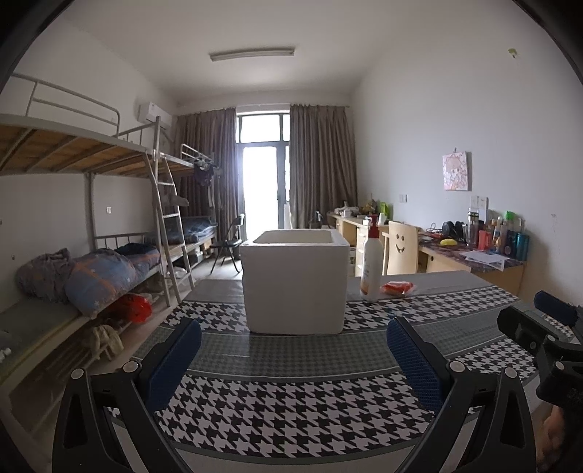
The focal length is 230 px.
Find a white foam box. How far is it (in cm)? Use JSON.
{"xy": [294, 282], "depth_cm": 35.3}
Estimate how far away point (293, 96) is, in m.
3.418
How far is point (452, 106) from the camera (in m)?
1.155
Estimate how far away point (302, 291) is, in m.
0.356
